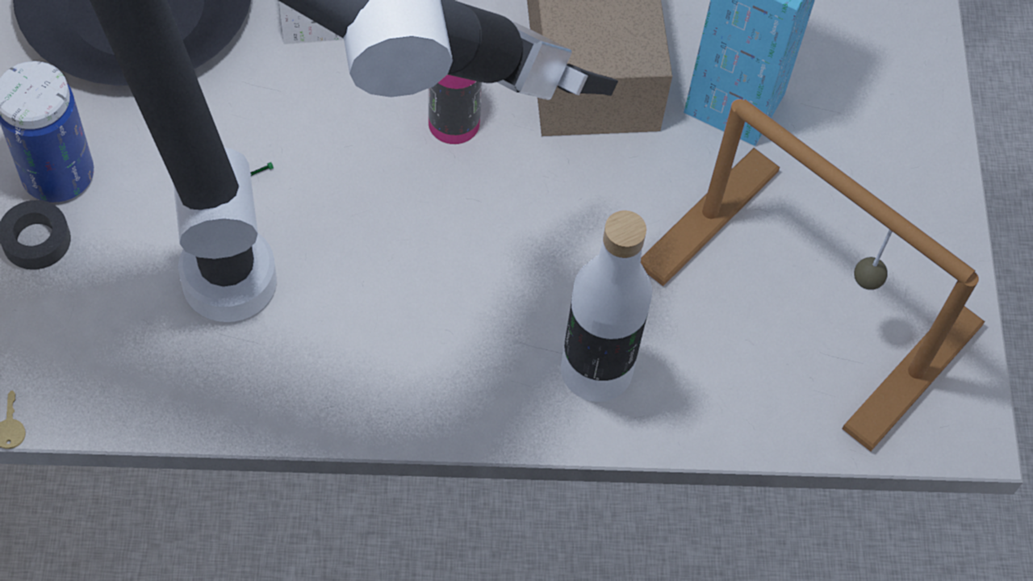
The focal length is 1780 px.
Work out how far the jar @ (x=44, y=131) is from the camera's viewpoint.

The distance between the lens and the jar @ (x=44, y=131) is 1.43 meters.

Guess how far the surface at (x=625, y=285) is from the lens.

From the lens, the surface at (x=625, y=285) is about 1.31 meters away.

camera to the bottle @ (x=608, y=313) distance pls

From where the picture was taken, the bottle @ (x=608, y=313) is about 1.33 meters away.

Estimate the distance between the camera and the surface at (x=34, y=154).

From where the picture was taken, the surface at (x=34, y=154) is about 1.45 meters away.

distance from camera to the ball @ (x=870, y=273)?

The distance between the lens and the ball @ (x=870, y=273) is 1.41 meters.

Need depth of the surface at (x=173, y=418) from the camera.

The distance between the camera and the surface at (x=173, y=418) comes out to 1.43 meters.

